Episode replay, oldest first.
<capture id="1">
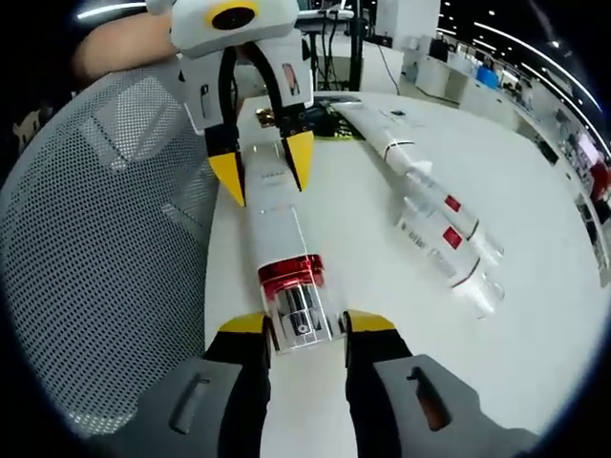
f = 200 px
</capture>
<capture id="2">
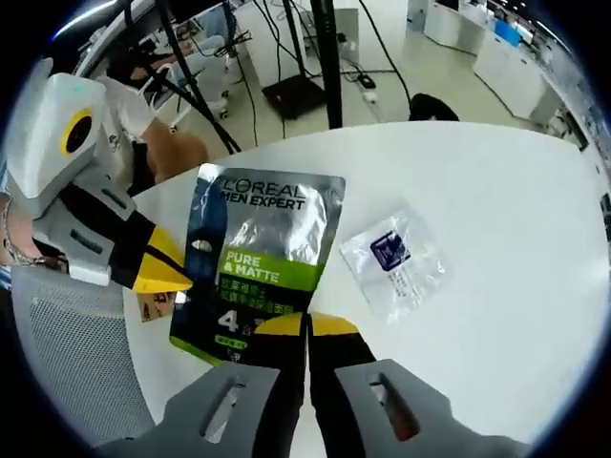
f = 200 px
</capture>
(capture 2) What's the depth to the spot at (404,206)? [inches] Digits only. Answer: 5.4
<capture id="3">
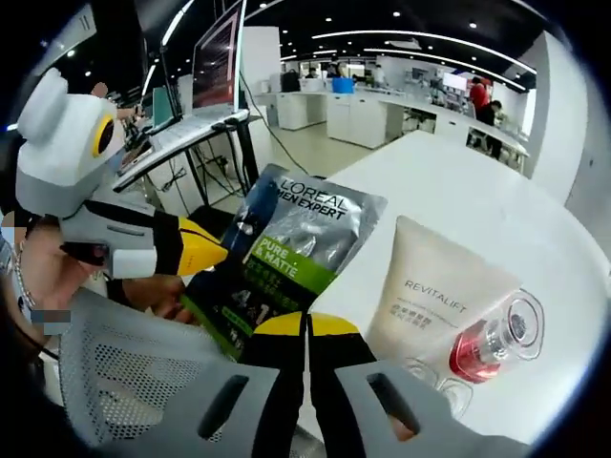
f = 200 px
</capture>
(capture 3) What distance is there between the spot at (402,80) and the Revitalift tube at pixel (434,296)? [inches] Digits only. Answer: 220.0
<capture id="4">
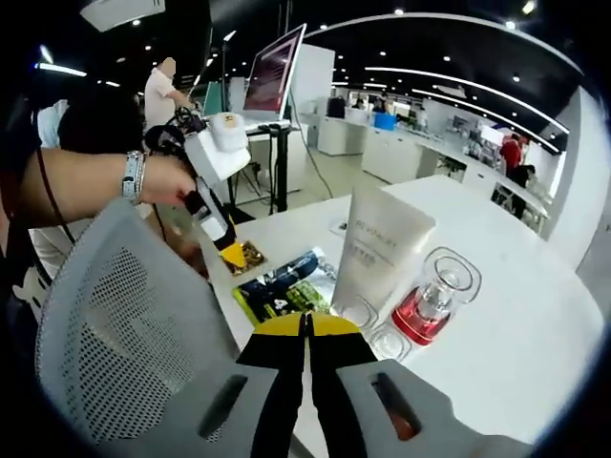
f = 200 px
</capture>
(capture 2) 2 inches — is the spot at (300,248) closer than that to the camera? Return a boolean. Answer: false
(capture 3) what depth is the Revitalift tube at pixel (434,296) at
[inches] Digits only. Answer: 2.8
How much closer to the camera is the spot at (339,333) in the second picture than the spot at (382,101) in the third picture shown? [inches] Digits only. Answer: 77.1
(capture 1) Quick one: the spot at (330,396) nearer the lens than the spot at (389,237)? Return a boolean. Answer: true
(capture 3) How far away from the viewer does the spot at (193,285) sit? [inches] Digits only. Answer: 6.1
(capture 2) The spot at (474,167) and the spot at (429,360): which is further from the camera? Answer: spot at (474,167)
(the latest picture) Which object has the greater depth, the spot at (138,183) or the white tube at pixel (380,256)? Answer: spot at (138,183)
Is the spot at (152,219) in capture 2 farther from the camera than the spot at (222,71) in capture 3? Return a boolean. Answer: false
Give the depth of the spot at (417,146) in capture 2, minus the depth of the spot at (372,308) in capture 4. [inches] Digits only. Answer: 1.2
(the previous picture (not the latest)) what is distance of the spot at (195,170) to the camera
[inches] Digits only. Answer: 50.8
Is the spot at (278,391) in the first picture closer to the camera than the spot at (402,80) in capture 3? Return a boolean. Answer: true
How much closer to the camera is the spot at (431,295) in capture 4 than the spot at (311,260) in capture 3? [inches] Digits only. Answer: 1.6
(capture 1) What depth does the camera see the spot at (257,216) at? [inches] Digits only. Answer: 5.0
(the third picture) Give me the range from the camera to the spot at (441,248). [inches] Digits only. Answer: 2.4
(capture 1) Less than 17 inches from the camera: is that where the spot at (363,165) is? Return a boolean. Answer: true
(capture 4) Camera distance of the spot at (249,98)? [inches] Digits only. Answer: 21.2
